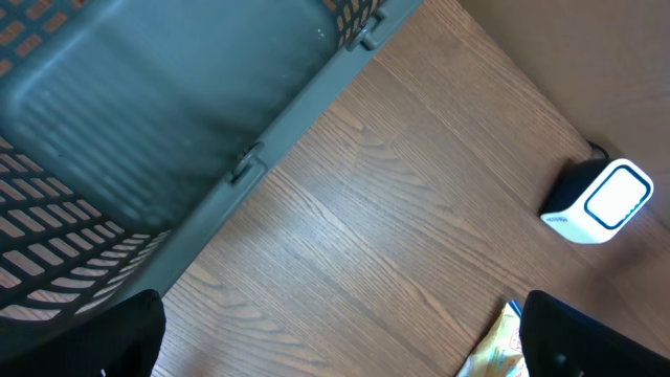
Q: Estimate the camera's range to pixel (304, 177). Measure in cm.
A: I'd say 46.0cm.
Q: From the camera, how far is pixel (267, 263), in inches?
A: It's about 17.5in away.
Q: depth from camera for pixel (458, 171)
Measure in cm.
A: I'd say 51.6cm.
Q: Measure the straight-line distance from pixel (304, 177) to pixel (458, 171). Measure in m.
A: Roughly 0.235m.
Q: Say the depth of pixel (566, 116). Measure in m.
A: Roughly 0.561m from the viewpoint.
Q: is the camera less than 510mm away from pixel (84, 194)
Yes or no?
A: yes
